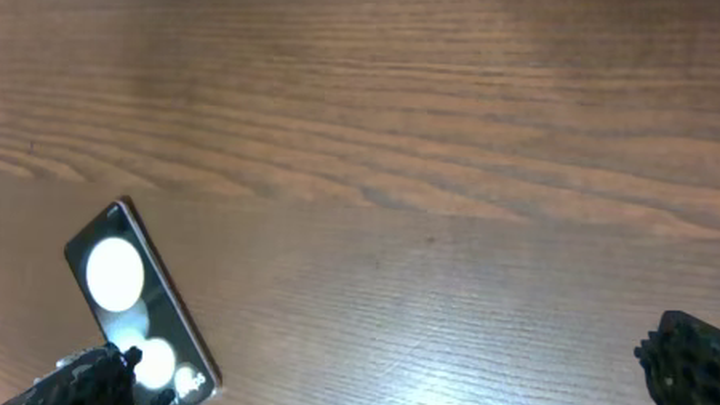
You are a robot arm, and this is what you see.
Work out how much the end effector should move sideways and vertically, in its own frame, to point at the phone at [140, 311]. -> left by 172 millimetres, then down by 171 millimetres
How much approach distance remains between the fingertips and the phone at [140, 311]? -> about 236 millimetres
